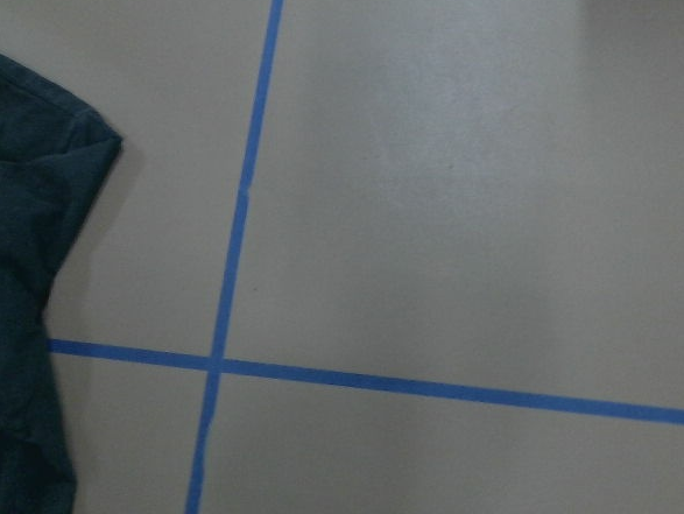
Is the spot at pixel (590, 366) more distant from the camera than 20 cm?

yes

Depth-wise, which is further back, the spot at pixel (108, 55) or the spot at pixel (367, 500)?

the spot at pixel (108, 55)

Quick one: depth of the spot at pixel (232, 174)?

42.2 cm

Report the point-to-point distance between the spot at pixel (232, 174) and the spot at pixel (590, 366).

29.6 cm

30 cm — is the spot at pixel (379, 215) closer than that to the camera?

no

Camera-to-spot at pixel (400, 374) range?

37.6 cm

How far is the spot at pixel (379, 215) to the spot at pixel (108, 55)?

27.1 cm

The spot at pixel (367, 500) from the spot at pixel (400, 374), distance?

8.5 cm

